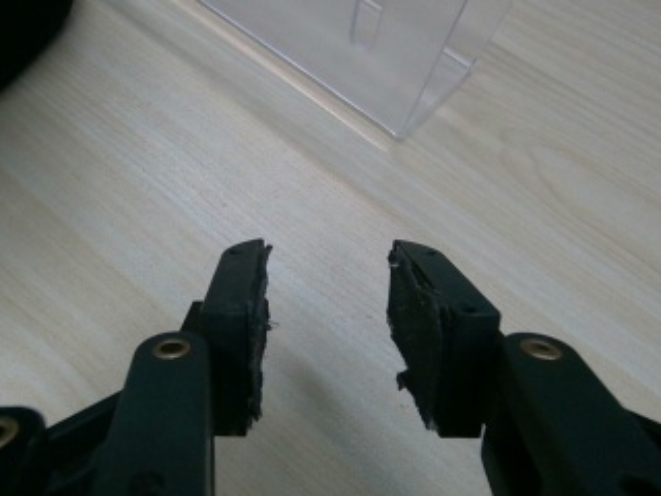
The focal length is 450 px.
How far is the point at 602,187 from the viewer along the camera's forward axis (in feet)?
0.671

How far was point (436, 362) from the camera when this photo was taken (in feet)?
0.256

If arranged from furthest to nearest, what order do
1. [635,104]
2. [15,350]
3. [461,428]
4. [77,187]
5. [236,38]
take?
[635,104]
[236,38]
[77,187]
[15,350]
[461,428]

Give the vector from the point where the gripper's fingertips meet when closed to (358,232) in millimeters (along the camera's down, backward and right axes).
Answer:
(-12, -56, 12)

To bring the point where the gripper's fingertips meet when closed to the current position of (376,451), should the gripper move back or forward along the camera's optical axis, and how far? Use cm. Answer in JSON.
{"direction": "forward", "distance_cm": 2.3}

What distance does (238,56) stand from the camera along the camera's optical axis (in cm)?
19.7

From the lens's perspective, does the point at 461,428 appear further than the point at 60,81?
No

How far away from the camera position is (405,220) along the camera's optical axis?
175 mm

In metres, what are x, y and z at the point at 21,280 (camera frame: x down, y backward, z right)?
(0.010, -0.135, -0.099)

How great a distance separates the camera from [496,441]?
73 millimetres

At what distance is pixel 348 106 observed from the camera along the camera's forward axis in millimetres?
196

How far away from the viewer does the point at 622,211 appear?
20.0 centimetres

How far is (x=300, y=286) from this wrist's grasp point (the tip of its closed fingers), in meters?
0.043

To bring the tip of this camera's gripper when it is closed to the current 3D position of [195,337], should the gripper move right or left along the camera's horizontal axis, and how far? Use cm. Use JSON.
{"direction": "left", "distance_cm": 2.0}

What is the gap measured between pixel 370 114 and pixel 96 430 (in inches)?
6.49

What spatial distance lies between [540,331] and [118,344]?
143mm

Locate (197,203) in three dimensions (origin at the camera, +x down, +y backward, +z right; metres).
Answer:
(-0.016, -0.160, -0.049)

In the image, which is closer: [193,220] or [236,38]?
[193,220]

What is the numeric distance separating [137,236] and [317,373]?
0.076 m

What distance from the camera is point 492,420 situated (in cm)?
7.4

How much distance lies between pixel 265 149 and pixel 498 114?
0.111 metres

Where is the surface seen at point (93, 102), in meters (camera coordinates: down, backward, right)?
(-0.058, -0.170, -0.094)

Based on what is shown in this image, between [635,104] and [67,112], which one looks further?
[635,104]

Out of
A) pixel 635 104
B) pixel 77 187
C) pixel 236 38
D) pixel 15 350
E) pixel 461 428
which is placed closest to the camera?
pixel 461 428

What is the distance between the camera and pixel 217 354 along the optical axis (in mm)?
75

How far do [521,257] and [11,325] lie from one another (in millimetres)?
178

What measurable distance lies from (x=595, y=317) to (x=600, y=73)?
139 millimetres
